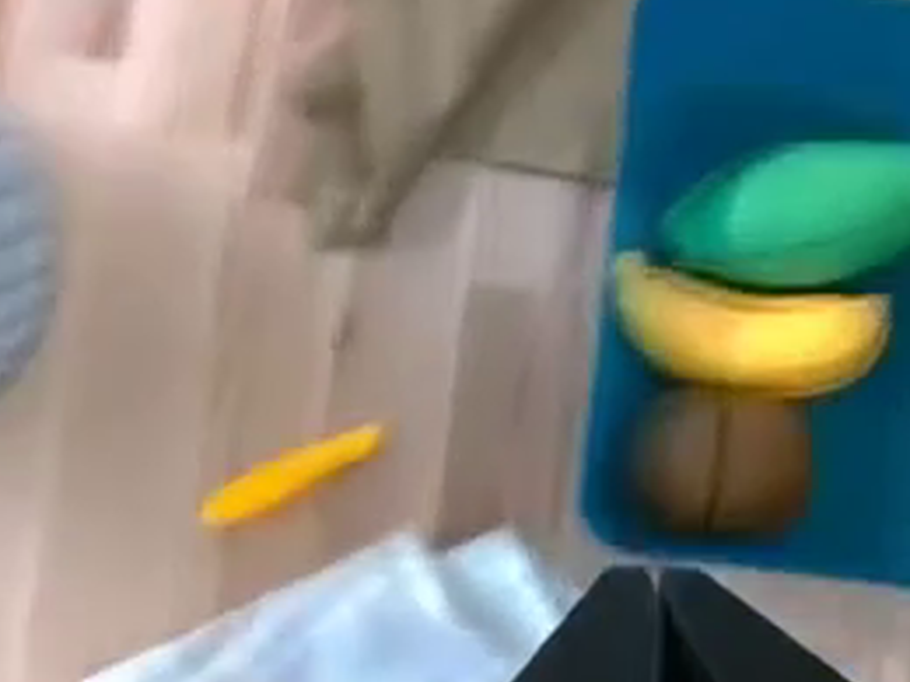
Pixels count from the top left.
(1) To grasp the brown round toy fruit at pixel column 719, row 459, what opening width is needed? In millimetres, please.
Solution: approximately 57mm
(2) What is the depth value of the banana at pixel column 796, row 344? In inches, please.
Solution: approximately 14.9in
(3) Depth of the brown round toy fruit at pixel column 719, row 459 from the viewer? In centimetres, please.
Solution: approximately 36.3cm
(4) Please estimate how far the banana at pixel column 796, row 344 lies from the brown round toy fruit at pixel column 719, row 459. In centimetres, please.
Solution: approximately 5.0cm
